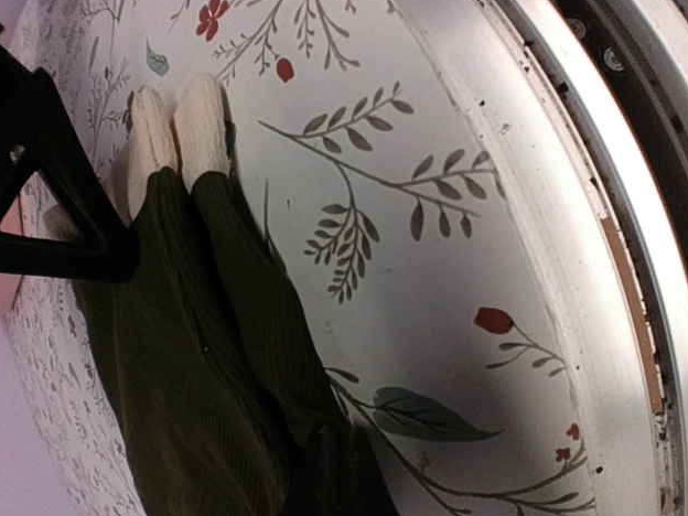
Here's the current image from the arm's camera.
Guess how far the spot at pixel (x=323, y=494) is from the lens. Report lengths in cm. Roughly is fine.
Somewhere near 6 centimetres.
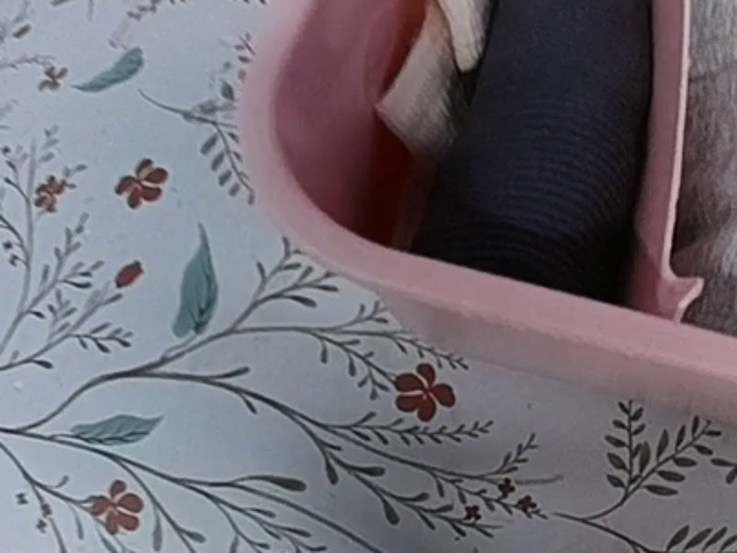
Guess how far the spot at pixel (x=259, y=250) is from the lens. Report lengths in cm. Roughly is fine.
Somewhere near 17 centimetres.
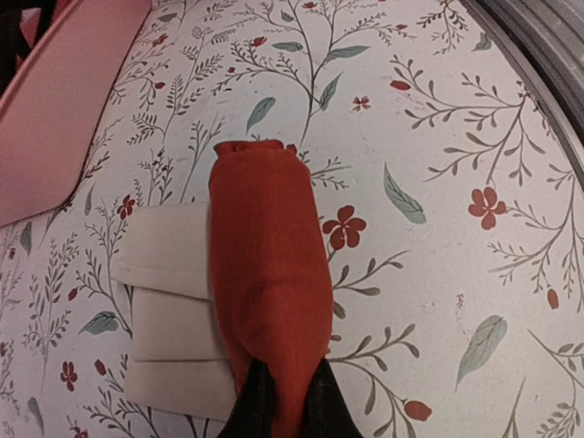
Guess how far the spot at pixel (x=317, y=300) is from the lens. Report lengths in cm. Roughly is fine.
Somewhere near 9 centimetres.
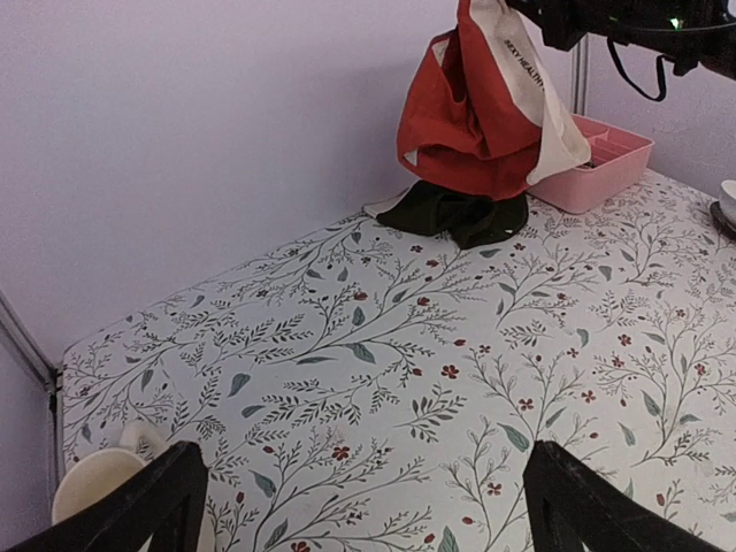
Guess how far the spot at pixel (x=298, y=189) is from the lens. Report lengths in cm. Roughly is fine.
Somewhere near 55 centimetres.
